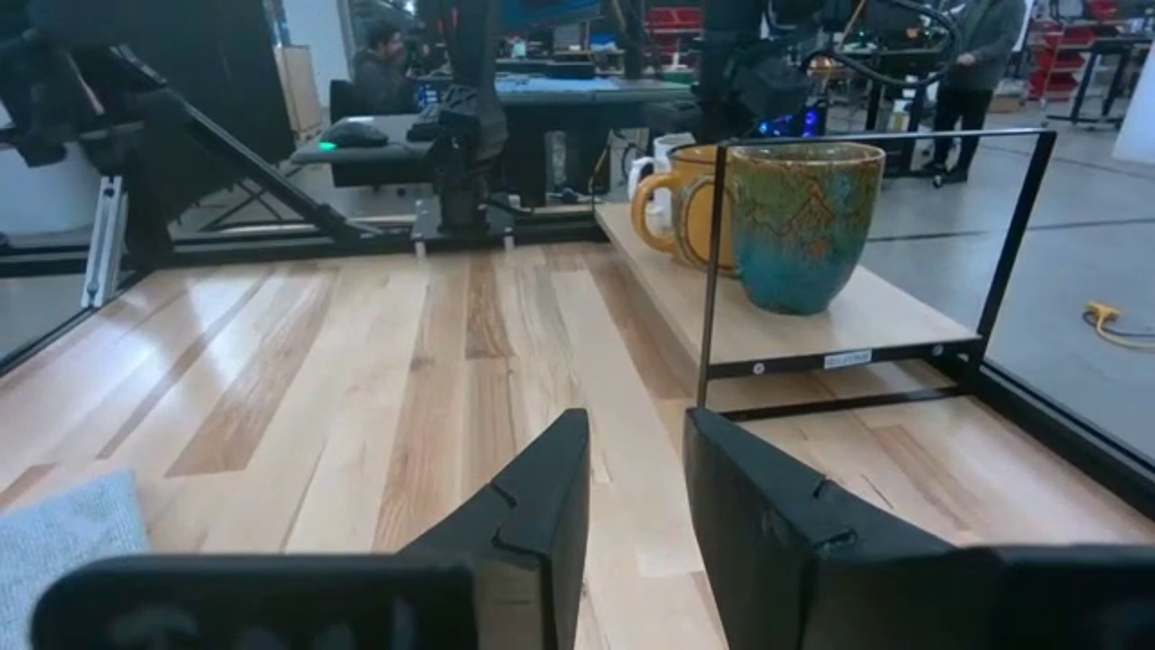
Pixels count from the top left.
**Do you know how wide the speckled olive-and-teal glazed mug at pixel [803, 186] is? A rough figure will do.**
91 mm

